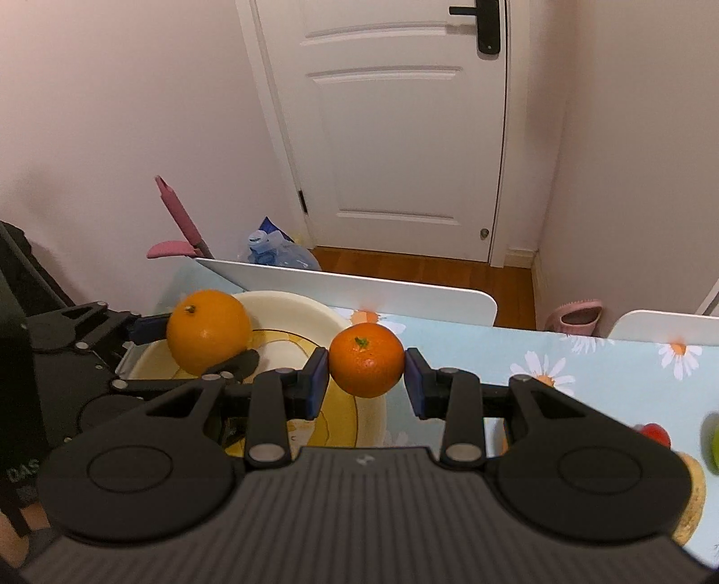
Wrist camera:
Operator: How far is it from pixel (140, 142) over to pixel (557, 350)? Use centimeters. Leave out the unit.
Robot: 88.6
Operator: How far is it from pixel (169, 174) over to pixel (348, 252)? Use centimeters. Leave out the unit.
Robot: 88.2
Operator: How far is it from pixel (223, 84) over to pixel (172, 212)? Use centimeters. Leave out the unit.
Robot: 71.0
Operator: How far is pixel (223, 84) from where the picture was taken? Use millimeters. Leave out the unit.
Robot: 860
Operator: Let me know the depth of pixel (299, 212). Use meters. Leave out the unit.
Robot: 1.391
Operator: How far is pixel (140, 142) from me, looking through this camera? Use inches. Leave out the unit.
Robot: 25.0
